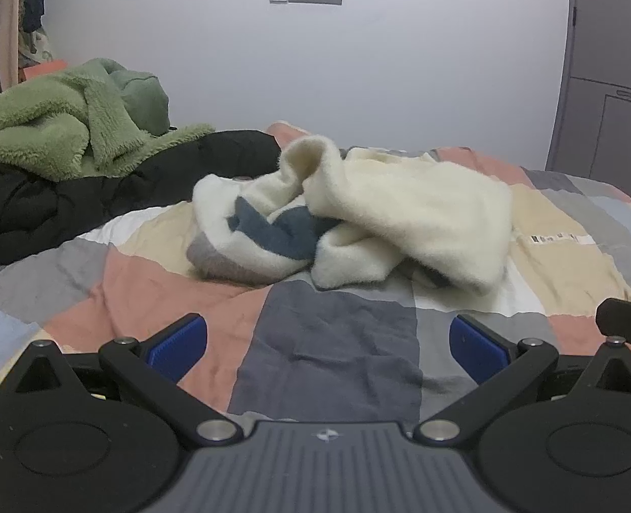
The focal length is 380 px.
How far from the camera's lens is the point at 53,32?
1.518 meters

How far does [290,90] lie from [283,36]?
27.7 cm

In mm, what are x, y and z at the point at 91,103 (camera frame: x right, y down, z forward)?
(-343, -223, 460)

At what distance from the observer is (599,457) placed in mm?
43

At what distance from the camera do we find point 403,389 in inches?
11.81

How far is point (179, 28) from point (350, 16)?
0.871 metres

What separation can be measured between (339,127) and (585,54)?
149.3cm

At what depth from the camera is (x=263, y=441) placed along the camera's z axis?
6.0 centimetres

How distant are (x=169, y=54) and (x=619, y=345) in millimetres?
2061

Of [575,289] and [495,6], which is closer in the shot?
[575,289]

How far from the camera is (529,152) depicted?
178.4 centimetres

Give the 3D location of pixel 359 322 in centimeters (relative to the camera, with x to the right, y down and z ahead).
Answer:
(4.3, 6.5, 36.7)

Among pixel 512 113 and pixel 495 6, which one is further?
pixel 512 113

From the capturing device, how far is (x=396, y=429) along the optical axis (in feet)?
0.204

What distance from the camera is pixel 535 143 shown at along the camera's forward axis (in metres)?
1.760

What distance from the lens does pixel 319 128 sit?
1.809 metres

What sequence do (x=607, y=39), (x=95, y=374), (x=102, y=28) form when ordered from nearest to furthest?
1. (x=95, y=374)
2. (x=607, y=39)
3. (x=102, y=28)

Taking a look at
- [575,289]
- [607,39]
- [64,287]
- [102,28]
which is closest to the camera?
[64,287]

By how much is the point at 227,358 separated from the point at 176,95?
1.818 m

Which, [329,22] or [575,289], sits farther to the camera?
[329,22]

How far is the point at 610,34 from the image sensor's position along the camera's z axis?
1236 millimetres

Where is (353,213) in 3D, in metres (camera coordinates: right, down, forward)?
(0.040, -0.046, 0.398)

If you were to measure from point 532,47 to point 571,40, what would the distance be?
0.284 metres
